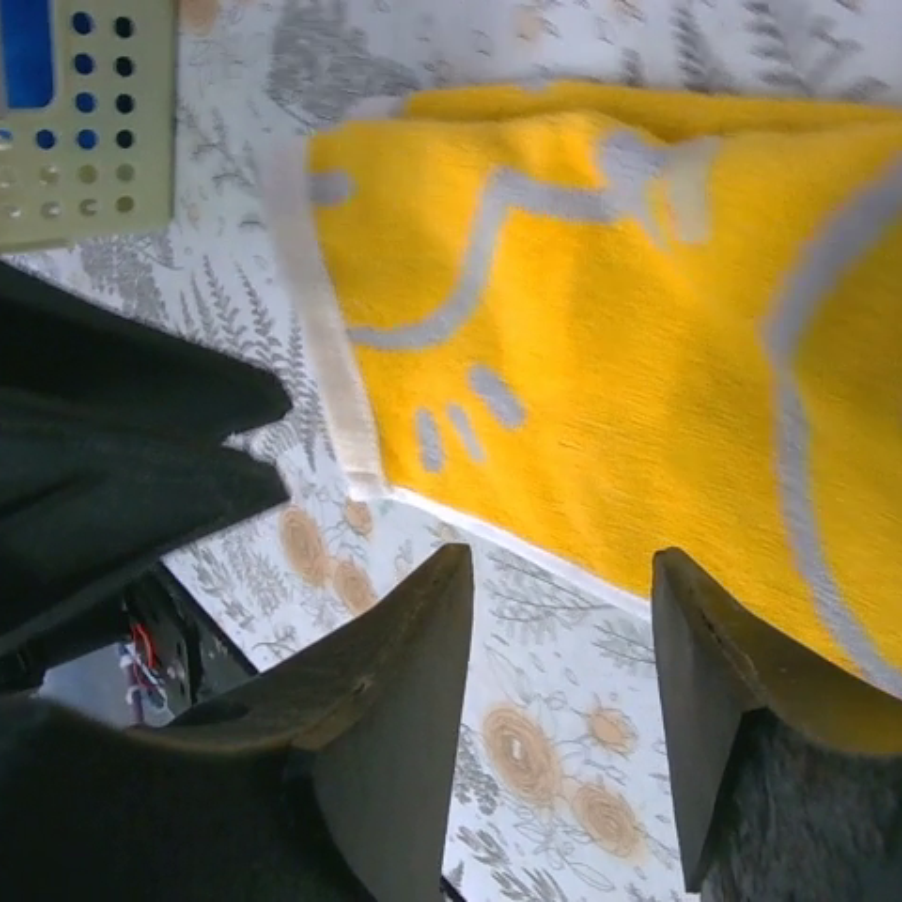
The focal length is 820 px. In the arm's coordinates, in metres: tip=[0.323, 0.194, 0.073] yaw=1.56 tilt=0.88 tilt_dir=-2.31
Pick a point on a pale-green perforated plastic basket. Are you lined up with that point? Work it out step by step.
Pale-green perforated plastic basket: pixel (29, 196)
Where the gripper would land, going straight down: (727, 474)
Error right in the picture ≈ -0.303 m
Error up in the picture ≈ 0.058 m
Picture right, in the arm's axes = (cos(yaw), sin(yaw)) = (cos(1.56), sin(1.56)) = (0.011, 1.000)
Picture up, in the arm's axes = (-sin(yaw), cos(yaw)) = (-1.000, 0.011)
Move = error right × picture right + error up × picture up = -0.303 × (0.011, 1.000) + 0.058 × (-1.000, 0.011) = (-0.061, -0.302) m
Target = tip + move = (0.323, 0.194) + (-0.061, -0.302) = (0.262, -0.108) m
Length of the move = √((-0.061)² + (-0.302)²) = 0.308 m
Lined up (within 0.02 m)? 0.308 ≥ 0.02, so no
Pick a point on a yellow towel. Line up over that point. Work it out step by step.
Yellow towel: pixel (893, 356)
Where the gripper would land, going straight down: (727, 474)
Error right in the picture ≈ 0.039 m
Error up in the picture ≈ 0.036 m
Picture right, in the arm's axes = (cos(yaw), sin(yaw)) = (cos(1.56), sin(1.56)) = (0.011, 1.000)
Picture up, in the arm's axes = (-sin(yaw), cos(yaw)) = (-1.000, 0.011)
Move = error right × picture right + error up × picture up = 0.039 × (0.011, 1.000) + 0.036 × (-1.000, 0.011) = (-0.036, 0.039) m
Target = tip + move = (0.323, 0.194) + (-0.036, 0.039) = (0.287, 0.233) m
Length of the move = √((-0.036)² + 0.039²) = 0.053 m
Lined up before the move (within 0.02 m)? 0.053 ≥ 0.02, so no
